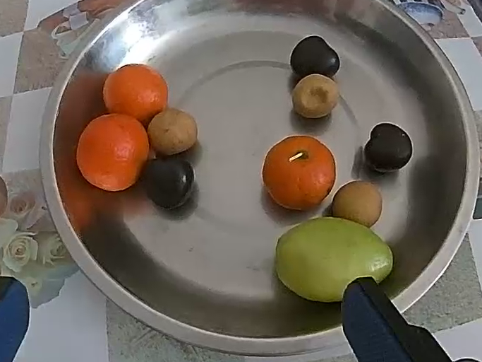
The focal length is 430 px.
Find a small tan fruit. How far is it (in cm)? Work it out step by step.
Pixel: (315, 95)
Opposite edges: (291, 96), (339, 96)
Apparent span = 339 − 291 = 48 px
Real span ≈ 2.7 cm
Depth = focal length × real span ÷ apparent span = 430 × 2.7 ÷ 48 = 24.2 cm
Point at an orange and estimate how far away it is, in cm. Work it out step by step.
Pixel: (111, 155)
Opposite edges: (95, 185), (128, 115)
Apparent span = √((128 − 95)² + (185 − 115)²) = 77 px
Real span ≈ 4.0 cm
Depth = focal length × real span ÷ apparent span = 430 × 4.0 ÷ 77 = 22.3 cm
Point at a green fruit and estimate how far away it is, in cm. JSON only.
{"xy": [319, 254], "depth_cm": 18.0}
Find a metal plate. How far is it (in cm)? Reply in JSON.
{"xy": [193, 270], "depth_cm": 21.5}
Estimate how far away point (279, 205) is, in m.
0.23
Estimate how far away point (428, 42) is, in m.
0.22
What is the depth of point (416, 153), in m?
0.22
